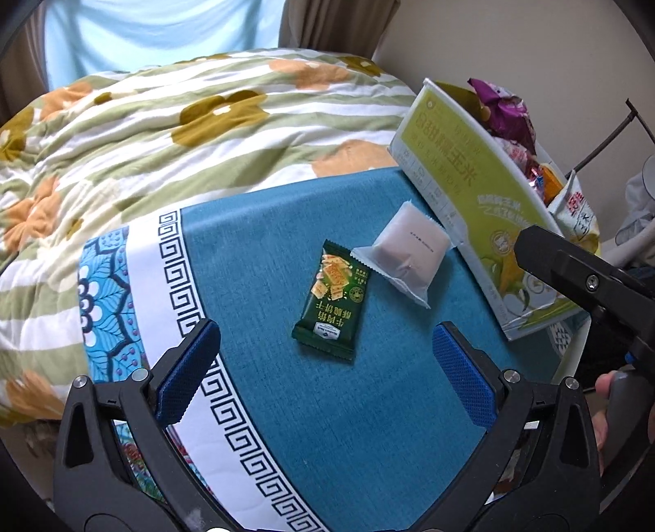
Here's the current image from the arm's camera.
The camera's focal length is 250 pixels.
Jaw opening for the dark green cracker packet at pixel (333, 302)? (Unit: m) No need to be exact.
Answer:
0.05 metres.
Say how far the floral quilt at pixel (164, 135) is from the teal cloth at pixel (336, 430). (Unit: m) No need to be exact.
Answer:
0.69 metres.
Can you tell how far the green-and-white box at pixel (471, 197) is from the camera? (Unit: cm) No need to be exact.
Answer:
23 centimetres.
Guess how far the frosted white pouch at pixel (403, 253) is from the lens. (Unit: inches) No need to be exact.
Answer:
9 inches.
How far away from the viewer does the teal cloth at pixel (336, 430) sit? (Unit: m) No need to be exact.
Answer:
0.17 metres.
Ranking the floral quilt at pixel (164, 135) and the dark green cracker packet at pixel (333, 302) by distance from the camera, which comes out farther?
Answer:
The floral quilt.
